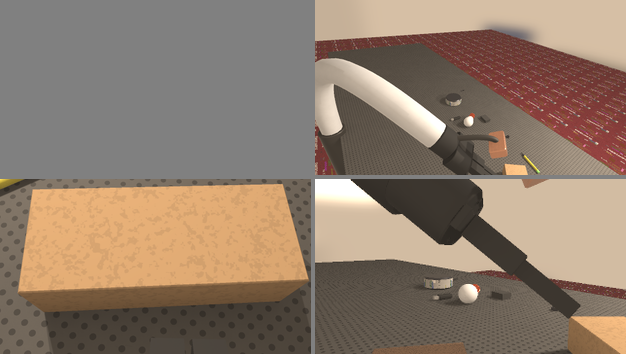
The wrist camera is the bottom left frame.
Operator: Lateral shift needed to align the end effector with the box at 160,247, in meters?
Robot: Left 0.013 meters
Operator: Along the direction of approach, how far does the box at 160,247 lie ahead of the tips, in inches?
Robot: 2.9 inches
